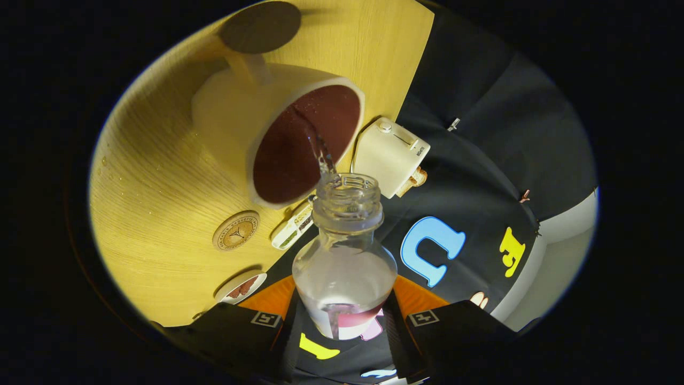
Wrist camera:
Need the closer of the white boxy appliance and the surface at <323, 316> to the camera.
the surface at <323, 316>
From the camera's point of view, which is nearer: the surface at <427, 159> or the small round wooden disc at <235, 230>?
the small round wooden disc at <235, 230>
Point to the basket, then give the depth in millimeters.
I don't see any basket in this image.
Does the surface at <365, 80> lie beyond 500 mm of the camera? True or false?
false
